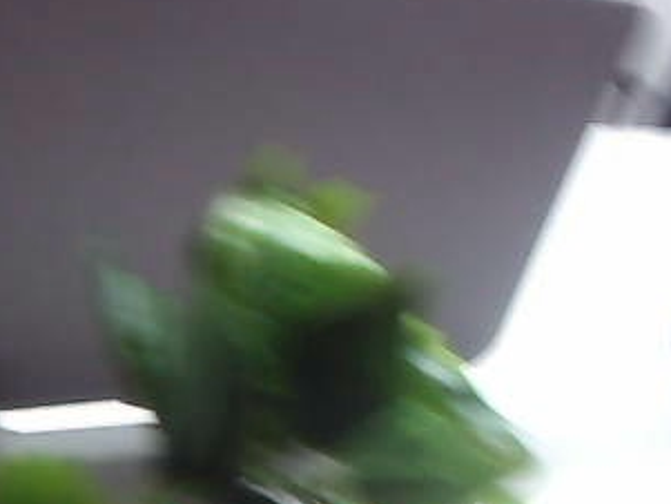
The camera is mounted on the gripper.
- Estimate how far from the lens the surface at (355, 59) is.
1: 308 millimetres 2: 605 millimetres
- 2
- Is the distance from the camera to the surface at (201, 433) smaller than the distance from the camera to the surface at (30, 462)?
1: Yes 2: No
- 2
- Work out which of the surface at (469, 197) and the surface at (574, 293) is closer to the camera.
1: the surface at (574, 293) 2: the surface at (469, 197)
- 2
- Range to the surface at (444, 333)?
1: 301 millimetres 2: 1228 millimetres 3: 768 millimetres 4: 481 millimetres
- 3
